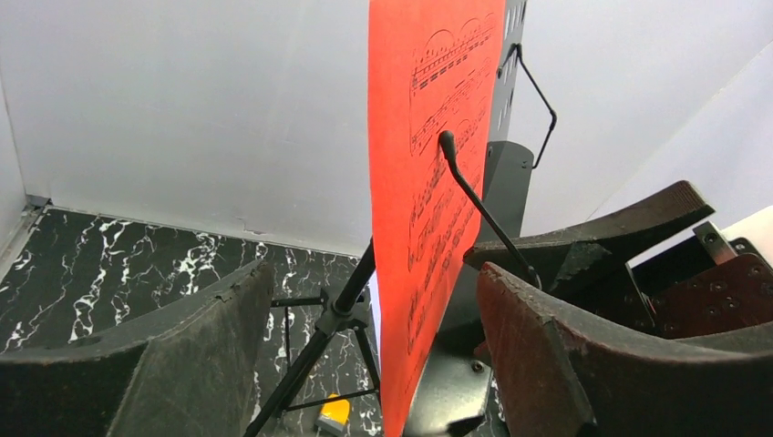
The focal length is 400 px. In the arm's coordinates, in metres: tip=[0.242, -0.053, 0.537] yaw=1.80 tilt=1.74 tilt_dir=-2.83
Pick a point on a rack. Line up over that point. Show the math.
Rack: pixel (506, 182)
Going straight down, the gripper lands at: (373, 269)
Error right in the picture: about 0.164 m
Error up in the picture: about 0.228 m
Picture right, in the arm's axes = (cos(yaw), sin(yaw)) = (cos(1.80), sin(1.80)) = (-0.227, 0.974)
Picture up, in the arm's axes = (-sin(yaw), cos(yaw)) = (-0.974, -0.227)
Move = error right * picture right + error up * picture up = 0.164 * (-0.227, 0.974) + 0.228 * (-0.974, -0.227) = (-0.259, 0.108) m
Target = tip + move = (0.242, -0.053) + (-0.259, 0.108) = (-0.017, 0.055) m
Distance to move = sqrt((-0.259)^2 + 0.108^2) = 0.281 m
Lined up before the move (within 0.02 m)? 0.281 >= 0.02, so no
